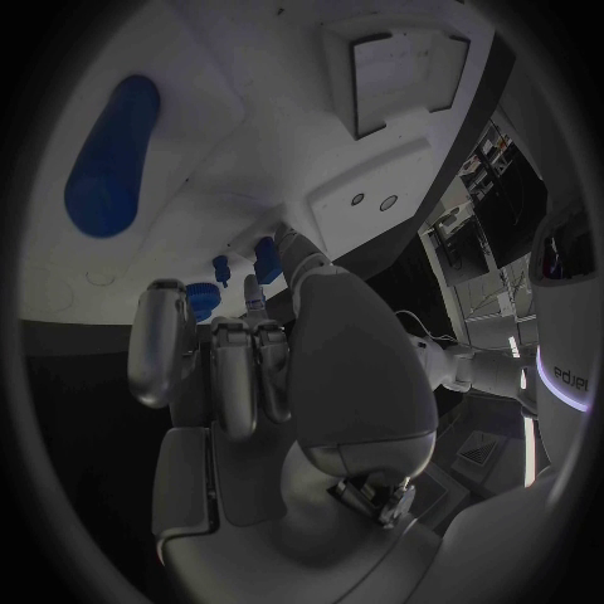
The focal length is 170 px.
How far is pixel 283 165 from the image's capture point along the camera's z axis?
0.288ft

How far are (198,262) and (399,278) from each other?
4.831 feet

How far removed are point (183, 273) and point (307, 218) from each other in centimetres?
11.9

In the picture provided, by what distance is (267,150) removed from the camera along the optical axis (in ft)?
0.25

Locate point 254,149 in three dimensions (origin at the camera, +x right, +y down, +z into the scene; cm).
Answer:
(-2.2, -6.2, 7.1)

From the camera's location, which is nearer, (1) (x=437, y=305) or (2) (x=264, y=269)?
(2) (x=264, y=269)

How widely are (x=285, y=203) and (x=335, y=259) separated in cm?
17.4

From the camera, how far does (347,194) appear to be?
0.13m

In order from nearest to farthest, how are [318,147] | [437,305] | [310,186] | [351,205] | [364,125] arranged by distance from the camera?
[364,125] < [318,147] < [310,186] < [351,205] < [437,305]

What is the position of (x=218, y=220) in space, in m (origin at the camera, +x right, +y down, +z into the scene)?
(-0.054, -0.044, 0.103)

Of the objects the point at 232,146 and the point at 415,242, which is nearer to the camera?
the point at 232,146

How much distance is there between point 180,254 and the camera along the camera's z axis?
107mm

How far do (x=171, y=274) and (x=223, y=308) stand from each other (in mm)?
137

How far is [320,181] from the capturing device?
0.365 feet

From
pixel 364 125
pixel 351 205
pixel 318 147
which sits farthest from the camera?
pixel 351 205

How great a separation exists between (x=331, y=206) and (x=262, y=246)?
0.06 metres

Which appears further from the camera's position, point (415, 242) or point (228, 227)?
point (415, 242)

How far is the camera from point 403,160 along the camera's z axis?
104 mm

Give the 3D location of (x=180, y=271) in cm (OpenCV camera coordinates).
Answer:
(-10.0, -2.1, 12.3)

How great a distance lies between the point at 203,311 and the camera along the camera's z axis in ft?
0.59

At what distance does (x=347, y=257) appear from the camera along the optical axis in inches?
11.80

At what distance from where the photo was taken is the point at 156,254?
0.294 ft

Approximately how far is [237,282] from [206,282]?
1.58 inches
